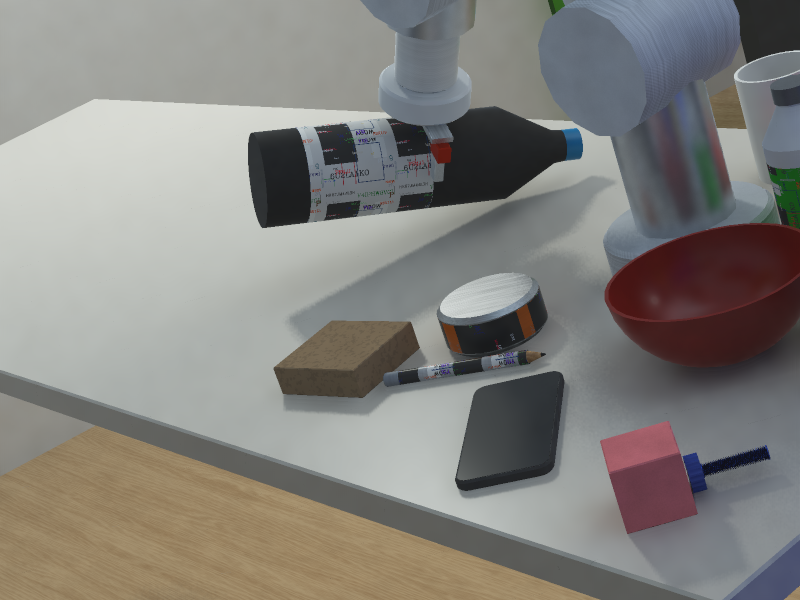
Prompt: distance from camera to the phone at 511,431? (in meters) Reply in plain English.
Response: Estimated at 1.25 meters.

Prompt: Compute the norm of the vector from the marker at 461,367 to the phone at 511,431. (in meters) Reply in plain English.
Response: approx 0.13 meters

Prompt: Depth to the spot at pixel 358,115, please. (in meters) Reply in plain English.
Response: Roughly 2.15 meters.

